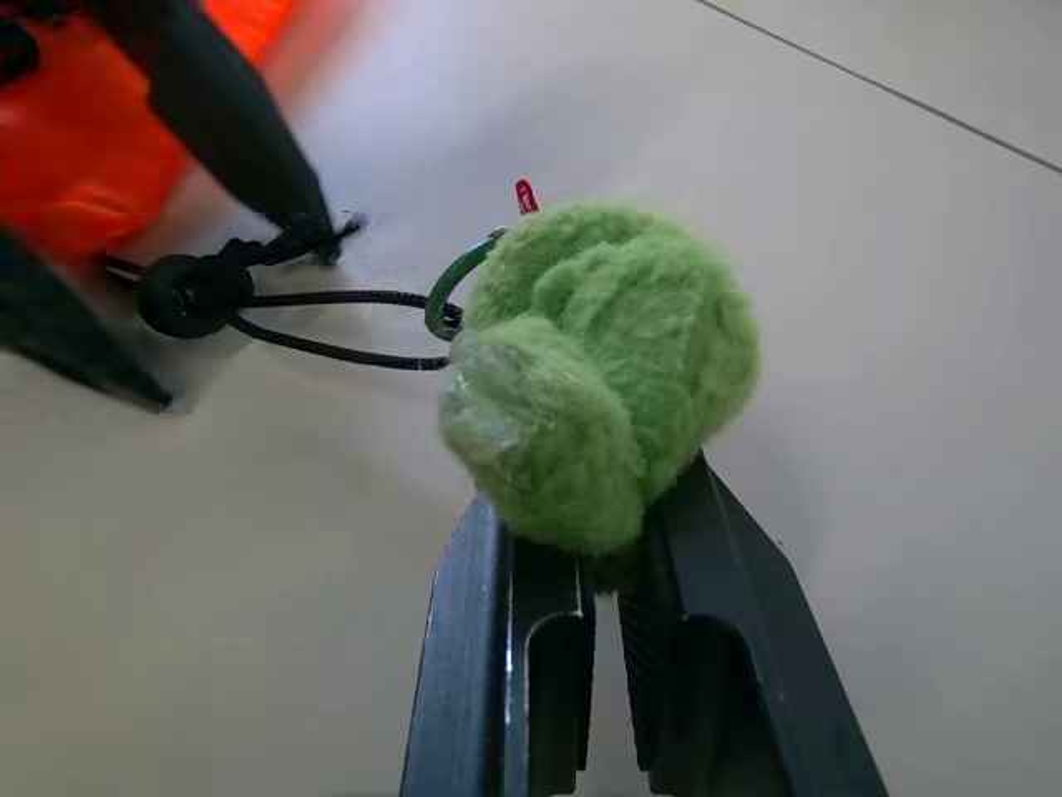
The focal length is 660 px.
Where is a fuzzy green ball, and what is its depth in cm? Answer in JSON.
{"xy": [598, 391], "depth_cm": 6.2}
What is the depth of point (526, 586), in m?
0.064
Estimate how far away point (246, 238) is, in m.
0.164
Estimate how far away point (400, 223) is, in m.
0.170
